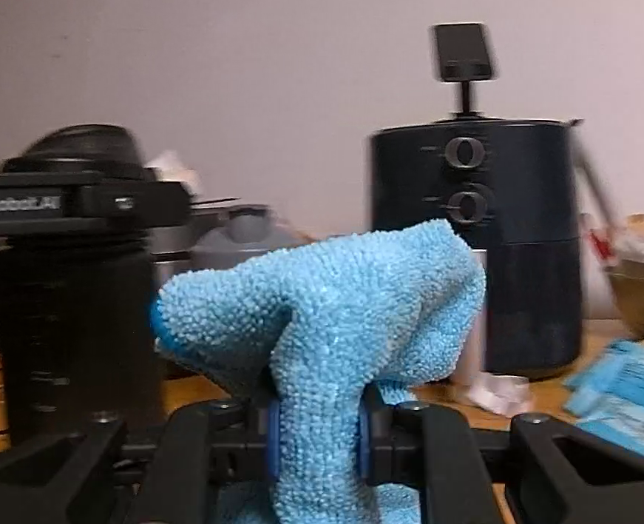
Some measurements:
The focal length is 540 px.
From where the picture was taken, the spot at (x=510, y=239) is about 21.4 in away.
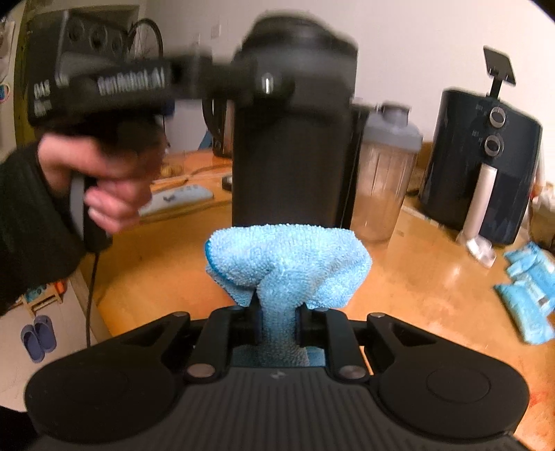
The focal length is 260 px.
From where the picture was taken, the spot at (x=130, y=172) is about 5.5 in away.
